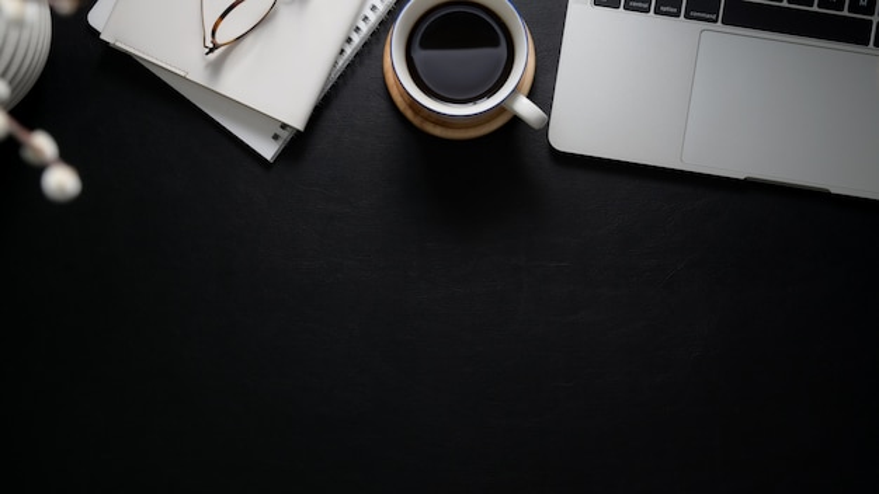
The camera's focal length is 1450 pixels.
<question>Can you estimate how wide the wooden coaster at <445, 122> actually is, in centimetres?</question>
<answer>approx. 9.3 cm</answer>
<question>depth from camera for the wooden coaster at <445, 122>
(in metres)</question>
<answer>approx. 1.002 m</answer>
